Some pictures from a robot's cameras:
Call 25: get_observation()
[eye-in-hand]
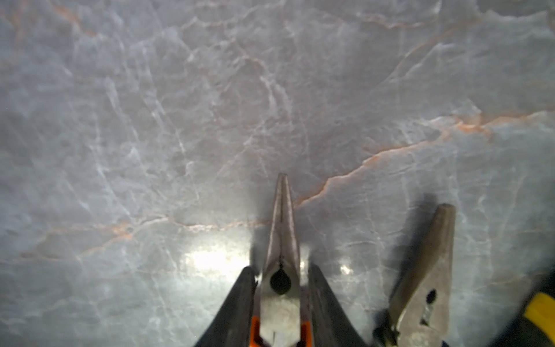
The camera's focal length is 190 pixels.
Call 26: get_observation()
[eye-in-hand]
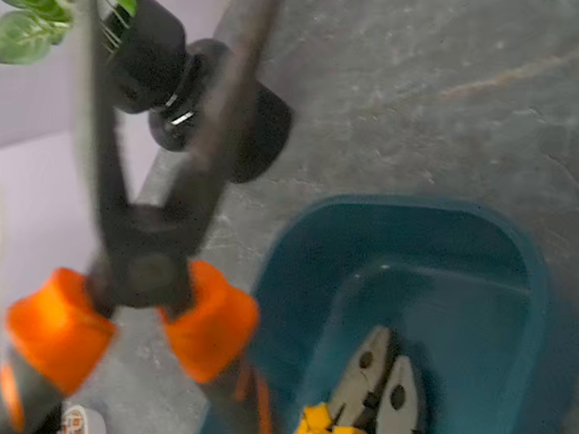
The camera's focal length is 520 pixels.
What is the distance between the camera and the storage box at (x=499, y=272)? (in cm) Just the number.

31.5

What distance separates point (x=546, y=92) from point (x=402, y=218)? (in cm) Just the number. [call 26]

11.5

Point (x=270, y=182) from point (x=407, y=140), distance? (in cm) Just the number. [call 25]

5.7

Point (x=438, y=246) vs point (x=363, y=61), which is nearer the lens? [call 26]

point (x=438, y=246)

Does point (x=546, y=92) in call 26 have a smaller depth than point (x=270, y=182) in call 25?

No

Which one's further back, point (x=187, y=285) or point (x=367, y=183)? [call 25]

point (x=187, y=285)

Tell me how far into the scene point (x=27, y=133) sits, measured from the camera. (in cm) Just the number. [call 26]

63.4

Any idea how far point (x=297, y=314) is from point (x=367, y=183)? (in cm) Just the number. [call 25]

6.0

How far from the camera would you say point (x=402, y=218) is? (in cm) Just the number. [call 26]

31.6

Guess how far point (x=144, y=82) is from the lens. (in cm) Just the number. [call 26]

42.6

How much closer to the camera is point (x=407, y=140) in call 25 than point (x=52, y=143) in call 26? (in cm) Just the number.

58.2

